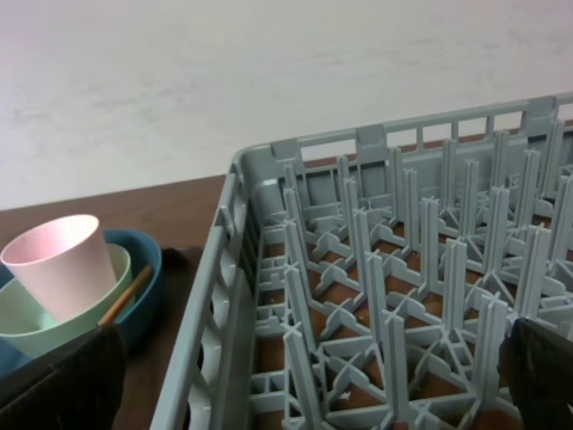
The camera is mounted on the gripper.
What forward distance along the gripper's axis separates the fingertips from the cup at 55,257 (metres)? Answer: 0.188
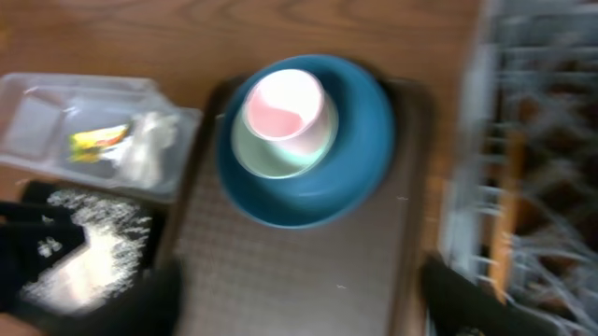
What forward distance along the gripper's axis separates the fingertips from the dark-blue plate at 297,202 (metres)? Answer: 0.235
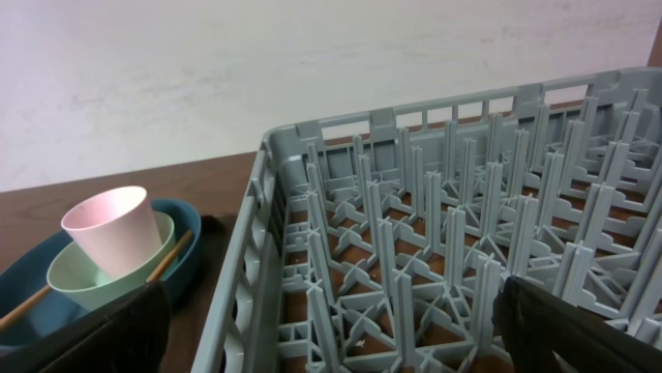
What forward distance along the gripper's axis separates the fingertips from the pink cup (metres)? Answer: 0.188
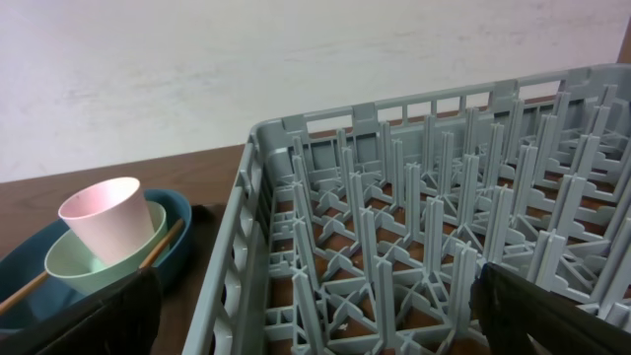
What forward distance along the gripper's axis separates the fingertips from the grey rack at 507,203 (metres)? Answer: 0.141
